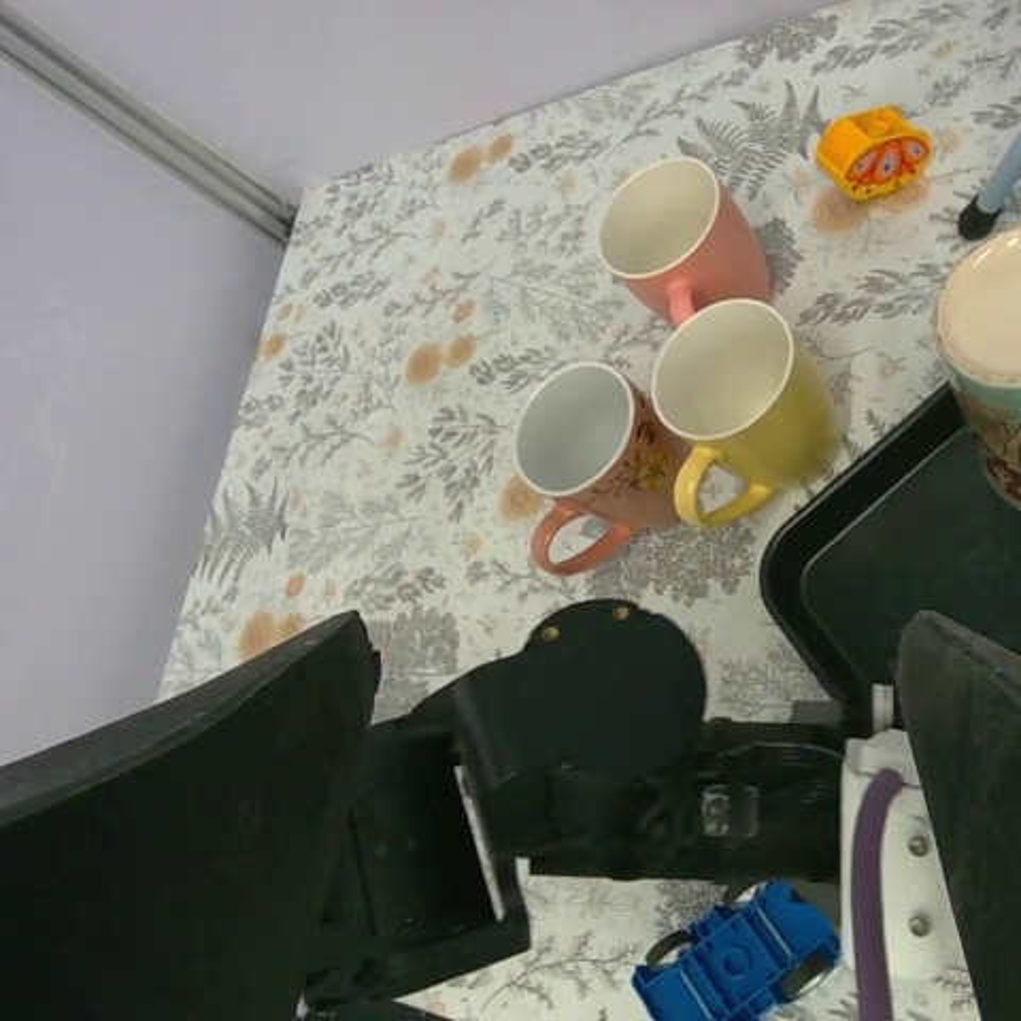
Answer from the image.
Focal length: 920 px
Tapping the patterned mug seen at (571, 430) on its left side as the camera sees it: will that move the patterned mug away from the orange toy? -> no
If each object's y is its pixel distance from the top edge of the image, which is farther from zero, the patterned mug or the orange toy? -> the patterned mug
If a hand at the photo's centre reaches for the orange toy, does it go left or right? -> right
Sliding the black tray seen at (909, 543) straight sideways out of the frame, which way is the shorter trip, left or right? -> right
